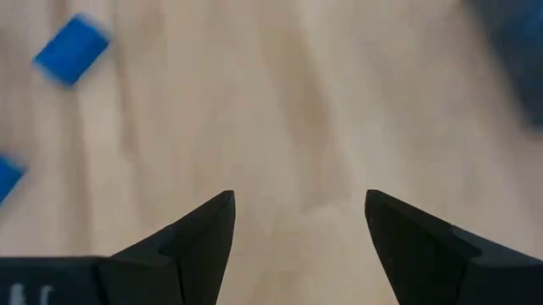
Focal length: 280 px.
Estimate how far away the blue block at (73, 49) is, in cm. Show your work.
True span ≈ 6.1 cm
Endpoints: (51, 74), (95, 26)
Span in the image = √((95 - 51)² + (74 - 26)²) = 65 px
Distance from the camera = focal length · true span / span in the image = 280 · 6.1 / 65 = 26.3 cm
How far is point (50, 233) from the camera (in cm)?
23.9
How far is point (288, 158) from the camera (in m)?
0.255
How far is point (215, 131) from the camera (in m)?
0.260
